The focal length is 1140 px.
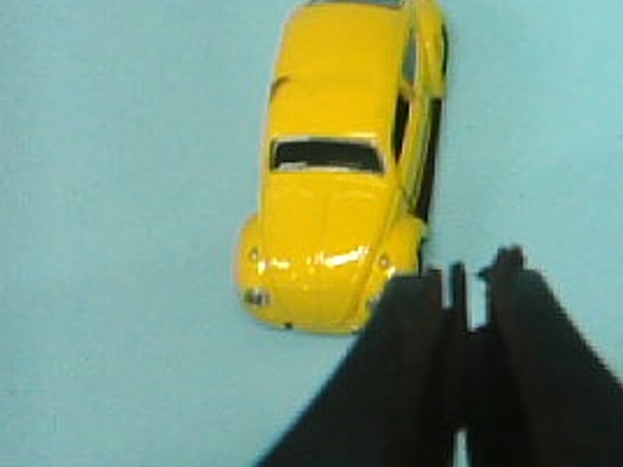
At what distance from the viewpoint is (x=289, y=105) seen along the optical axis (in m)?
0.294

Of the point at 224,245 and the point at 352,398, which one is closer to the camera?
the point at 352,398

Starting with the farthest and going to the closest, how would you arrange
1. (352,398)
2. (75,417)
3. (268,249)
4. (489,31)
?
(489,31) > (75,417) > (268,249) > (352,398)

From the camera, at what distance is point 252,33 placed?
0.353 m

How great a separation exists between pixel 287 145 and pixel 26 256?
0.088 metres

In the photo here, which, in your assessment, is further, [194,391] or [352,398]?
[194,391]

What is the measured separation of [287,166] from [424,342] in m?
0.191

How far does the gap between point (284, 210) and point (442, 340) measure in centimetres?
18.4

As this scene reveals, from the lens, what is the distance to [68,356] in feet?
1.054

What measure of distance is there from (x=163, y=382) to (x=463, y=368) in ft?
0.655

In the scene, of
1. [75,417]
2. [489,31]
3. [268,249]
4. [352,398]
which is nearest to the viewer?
[352,398]

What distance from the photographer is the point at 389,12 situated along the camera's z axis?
30.3 cm

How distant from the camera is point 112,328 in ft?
1.058

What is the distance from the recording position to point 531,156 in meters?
0.316

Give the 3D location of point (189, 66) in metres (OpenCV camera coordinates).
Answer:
(-0.037, -0.051, 0.353)

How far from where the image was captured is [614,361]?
28.8cm

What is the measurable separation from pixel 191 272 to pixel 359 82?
0.073 metres

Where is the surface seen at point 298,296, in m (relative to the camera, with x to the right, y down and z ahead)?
(-0.003, 0.015, 0.292)

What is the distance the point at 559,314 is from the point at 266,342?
8.13 inches

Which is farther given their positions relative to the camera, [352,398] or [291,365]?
[291,365]

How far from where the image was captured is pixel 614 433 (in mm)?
85

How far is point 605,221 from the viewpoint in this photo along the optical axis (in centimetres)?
30.3

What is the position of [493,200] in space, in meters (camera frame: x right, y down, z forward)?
(0.050, -0.009, 0.313)
